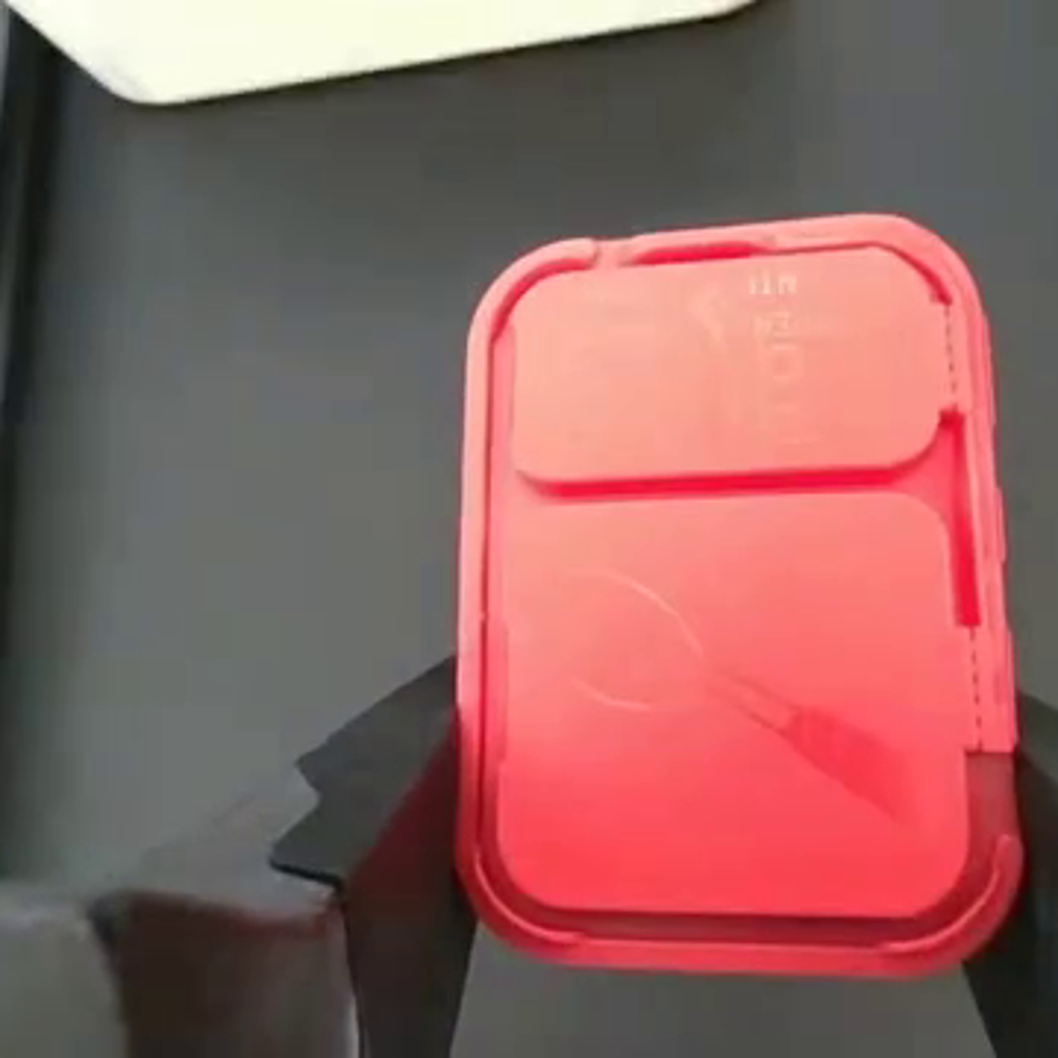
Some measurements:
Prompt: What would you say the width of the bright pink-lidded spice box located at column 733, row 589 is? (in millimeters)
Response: ~47 mm

